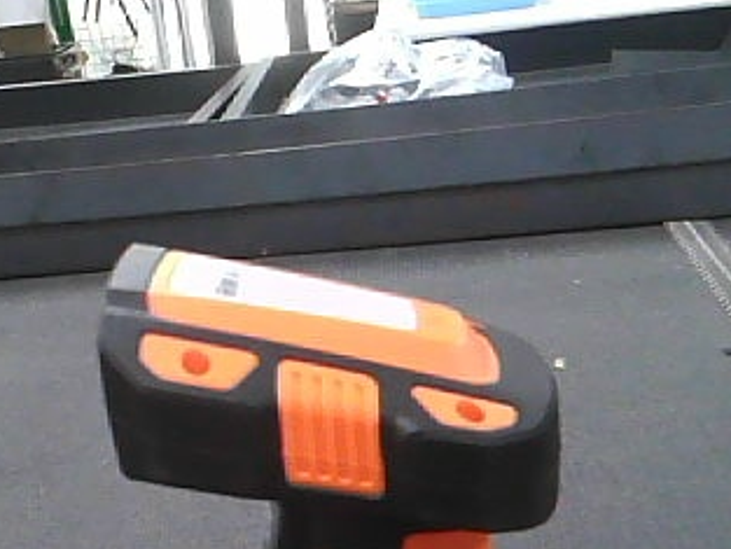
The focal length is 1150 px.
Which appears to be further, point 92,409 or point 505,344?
point 92,409

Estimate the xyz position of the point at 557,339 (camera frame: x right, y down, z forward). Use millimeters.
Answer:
(107, 37, 657)

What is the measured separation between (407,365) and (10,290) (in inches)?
25.43

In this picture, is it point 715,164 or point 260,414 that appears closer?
point 260,414

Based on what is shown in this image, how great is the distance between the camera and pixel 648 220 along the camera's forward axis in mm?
822

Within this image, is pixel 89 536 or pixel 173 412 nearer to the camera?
pixel 173 412

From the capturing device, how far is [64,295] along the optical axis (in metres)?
0.812

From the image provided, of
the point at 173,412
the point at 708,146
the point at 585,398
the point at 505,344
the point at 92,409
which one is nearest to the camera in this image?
the point at 173,412

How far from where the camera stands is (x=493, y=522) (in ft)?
0.802

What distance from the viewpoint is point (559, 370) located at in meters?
0.620

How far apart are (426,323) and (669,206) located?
59.3cm

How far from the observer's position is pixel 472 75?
1.537m

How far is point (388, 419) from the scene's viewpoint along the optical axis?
0.237 metres

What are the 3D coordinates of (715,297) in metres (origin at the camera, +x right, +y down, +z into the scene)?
(0.203, 0.014, 0.689)

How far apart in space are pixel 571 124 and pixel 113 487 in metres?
0.413

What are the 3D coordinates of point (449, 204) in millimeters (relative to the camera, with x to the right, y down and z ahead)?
(59, -49, 824)

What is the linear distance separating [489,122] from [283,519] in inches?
32.24

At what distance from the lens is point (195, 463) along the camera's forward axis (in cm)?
23.6

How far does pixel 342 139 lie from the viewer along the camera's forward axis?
1.045 meters

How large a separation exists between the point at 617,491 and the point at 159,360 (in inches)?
12.58

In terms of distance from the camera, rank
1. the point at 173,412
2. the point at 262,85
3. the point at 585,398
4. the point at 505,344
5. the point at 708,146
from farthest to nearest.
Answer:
the point at 262,85, the point at 708,146, the point at 585,398, the point at 505,344, the point at 173,412

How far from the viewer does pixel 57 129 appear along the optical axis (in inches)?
68.77

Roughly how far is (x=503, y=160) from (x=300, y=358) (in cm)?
58.6
